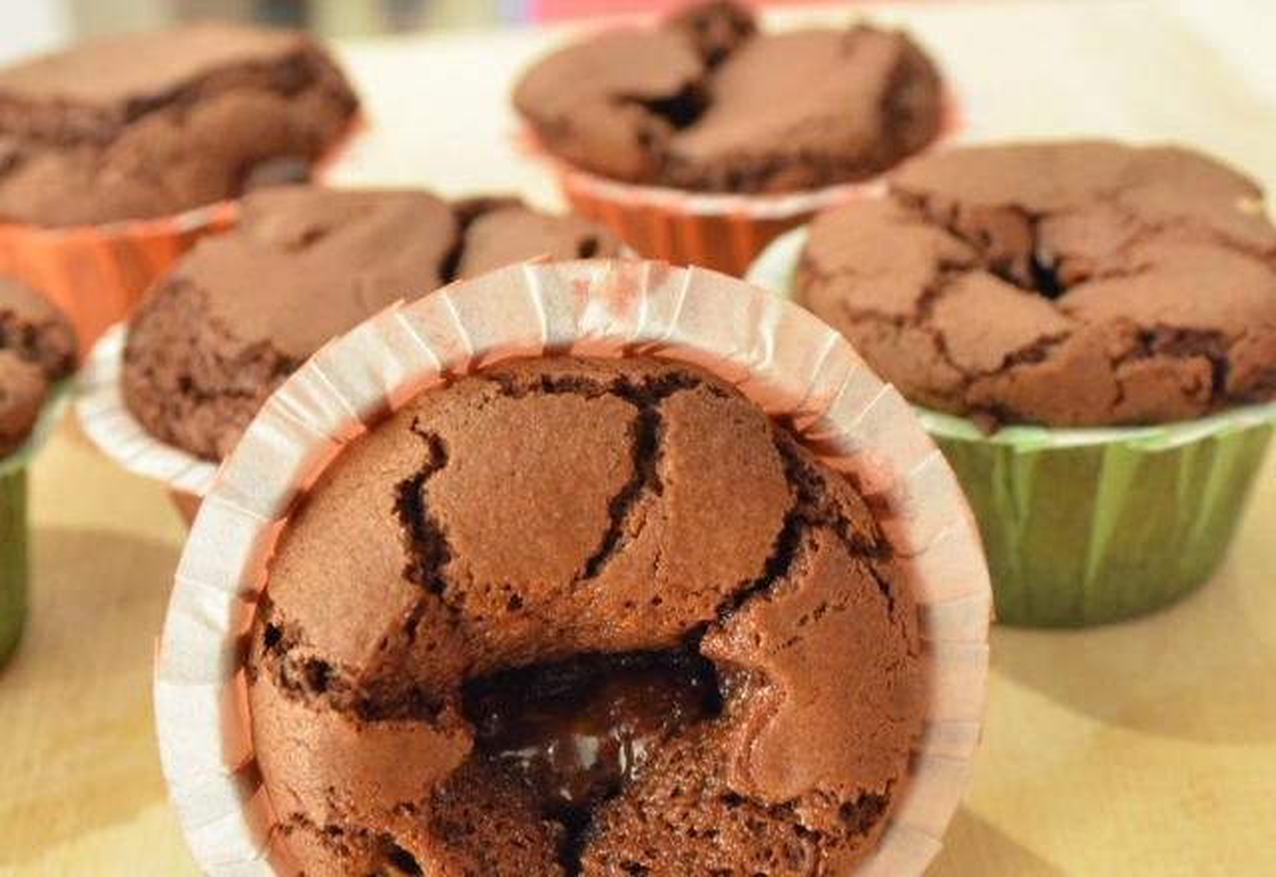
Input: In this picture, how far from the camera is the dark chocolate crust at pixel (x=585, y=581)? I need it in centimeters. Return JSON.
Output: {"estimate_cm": 22.4}
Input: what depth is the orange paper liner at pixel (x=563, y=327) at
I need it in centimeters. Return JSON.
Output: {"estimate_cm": 22.7}
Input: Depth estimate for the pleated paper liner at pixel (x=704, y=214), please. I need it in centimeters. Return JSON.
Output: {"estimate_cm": 35.3}
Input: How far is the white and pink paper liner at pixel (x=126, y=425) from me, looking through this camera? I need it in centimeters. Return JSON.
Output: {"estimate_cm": 29.2}
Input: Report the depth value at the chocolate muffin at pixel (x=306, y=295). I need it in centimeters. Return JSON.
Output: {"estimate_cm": 28.2}
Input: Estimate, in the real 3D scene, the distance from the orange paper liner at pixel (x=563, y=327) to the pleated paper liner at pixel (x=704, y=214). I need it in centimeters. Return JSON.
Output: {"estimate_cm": 12.9}
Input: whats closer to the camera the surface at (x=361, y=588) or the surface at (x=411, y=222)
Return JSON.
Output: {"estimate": "surface at (x=361, y=588)"}
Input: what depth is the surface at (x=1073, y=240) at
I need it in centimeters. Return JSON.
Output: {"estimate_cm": 29.1}
